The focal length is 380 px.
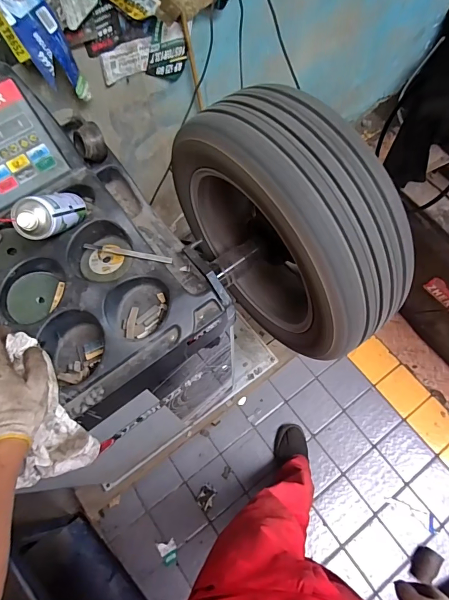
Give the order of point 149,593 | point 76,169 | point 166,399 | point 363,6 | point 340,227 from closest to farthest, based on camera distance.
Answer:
1. point 340,227
2. point 76,169
3. point 166,399
4. point 149,593
5. point 363,6

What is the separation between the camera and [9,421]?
0.52 meters

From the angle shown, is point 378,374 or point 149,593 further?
point 378,374

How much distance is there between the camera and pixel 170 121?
1.25 m

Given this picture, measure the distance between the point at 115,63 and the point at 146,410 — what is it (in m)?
0.89

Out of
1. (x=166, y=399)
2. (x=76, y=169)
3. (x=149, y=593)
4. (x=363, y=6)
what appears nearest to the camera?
(x=76, y=169)

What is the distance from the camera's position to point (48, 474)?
1.988 feet

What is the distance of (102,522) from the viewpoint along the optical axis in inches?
50.94

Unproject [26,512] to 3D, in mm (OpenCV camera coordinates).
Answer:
(-645, 690, 1234)

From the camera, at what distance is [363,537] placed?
4.148ft

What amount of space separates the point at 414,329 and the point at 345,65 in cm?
115.7

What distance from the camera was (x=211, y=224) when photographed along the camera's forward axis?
3.425 ft

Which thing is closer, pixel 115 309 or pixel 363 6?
pixel 115 309

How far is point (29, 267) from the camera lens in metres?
0.66

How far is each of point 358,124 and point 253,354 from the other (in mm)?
1479

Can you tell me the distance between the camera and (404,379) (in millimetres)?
1472

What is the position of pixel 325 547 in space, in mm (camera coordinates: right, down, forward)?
(332, 816, 1250)

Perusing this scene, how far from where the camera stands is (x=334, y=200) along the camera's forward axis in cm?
61.4

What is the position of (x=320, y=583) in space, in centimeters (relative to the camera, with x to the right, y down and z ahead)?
(13.2, 38.9, 52.2)

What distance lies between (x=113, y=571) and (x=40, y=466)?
2.856ft

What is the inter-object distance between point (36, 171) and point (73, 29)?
0.39 m

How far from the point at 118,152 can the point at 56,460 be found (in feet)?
3.02

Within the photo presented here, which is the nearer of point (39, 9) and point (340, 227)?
point (340, 227)
